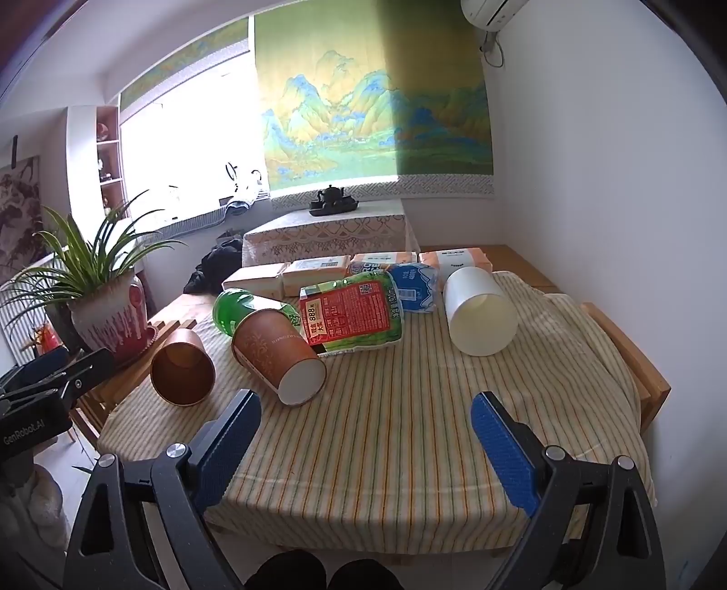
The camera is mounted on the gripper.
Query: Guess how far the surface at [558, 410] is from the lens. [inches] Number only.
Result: 7.6
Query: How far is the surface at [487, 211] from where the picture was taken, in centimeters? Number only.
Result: 162.4
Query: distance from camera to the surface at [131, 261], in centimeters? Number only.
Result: 35.8
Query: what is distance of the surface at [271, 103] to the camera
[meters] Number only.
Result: 1.384
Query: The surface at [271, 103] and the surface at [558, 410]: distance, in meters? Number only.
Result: 2.053
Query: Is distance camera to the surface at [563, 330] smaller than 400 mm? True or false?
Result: true
